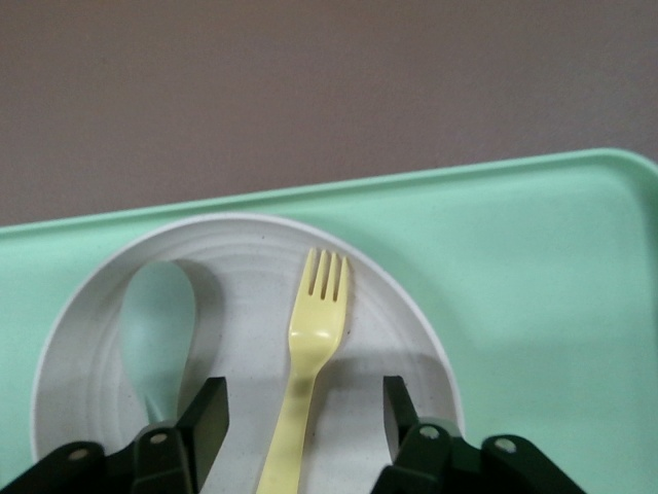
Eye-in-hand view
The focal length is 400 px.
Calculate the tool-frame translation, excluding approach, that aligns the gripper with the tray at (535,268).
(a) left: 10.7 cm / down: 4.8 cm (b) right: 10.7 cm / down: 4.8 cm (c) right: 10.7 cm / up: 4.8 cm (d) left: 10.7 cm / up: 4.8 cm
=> c
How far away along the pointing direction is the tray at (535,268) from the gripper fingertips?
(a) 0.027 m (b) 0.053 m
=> a
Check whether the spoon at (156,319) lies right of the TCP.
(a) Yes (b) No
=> b
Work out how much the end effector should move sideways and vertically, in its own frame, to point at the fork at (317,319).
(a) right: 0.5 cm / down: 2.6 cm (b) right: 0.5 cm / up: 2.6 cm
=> b
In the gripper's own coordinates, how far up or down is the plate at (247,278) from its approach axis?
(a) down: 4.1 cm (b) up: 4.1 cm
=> b
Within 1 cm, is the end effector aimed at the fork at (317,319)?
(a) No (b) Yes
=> a
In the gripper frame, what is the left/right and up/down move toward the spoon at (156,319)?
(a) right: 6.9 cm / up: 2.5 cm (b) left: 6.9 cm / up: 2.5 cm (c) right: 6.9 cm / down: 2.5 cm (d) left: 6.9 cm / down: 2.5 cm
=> b
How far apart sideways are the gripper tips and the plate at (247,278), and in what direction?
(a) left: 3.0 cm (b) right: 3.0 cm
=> a
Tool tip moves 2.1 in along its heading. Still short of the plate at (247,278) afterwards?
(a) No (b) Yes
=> a
